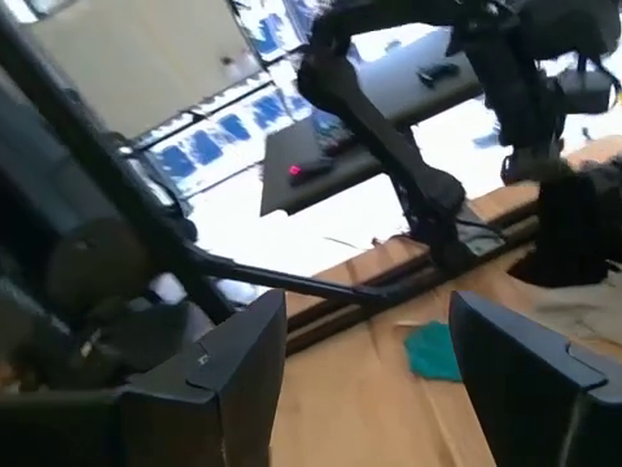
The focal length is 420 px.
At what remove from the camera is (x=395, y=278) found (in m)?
0.72

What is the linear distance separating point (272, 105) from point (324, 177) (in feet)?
8.28

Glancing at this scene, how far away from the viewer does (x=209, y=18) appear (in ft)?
9.53

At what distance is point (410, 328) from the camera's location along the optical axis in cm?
64.2

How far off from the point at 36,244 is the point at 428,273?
211.0 cm

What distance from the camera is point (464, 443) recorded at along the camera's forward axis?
1.544 feet

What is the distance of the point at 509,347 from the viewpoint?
0.242ft

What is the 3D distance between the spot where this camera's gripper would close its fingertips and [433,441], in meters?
0.46

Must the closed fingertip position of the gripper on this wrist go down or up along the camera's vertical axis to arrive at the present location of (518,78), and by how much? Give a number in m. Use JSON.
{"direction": "up", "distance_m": 0.176}

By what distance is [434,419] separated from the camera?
1.672 ft

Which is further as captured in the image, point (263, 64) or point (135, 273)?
point (263, 64)

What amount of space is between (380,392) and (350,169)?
594 millimetres

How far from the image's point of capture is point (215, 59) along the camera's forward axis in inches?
119.71

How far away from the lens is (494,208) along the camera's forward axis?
75.7cm

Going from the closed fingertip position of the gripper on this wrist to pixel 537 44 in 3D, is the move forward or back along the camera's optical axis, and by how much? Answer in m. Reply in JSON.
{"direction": "forward", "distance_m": 0.275}

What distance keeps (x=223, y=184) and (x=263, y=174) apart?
2.57 m

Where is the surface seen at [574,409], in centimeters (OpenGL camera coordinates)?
(3.8, -2.5, -5.7)

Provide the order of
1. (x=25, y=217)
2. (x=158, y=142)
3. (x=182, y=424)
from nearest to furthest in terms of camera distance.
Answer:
(x=182, y=424) < (x=25, y=217) < (x=158, y=142)

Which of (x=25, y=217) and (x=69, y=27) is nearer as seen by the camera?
(x=25, y=217)

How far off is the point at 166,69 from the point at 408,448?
3134 mm

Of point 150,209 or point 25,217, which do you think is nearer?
point 150,209

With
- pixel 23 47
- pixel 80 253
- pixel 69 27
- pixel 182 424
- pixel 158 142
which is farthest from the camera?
pixel 158 142

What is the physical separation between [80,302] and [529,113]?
61.94 inches

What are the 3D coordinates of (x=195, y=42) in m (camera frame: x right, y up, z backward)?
(-0.803, 1.334, -2.970)

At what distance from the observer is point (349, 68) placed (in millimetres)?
580

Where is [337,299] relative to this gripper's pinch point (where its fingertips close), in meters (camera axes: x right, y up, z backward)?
(0.026, -0.086, -0.561)

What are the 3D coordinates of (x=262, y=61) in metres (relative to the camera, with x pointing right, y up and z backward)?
(-0.352, 1.266, -3.117)
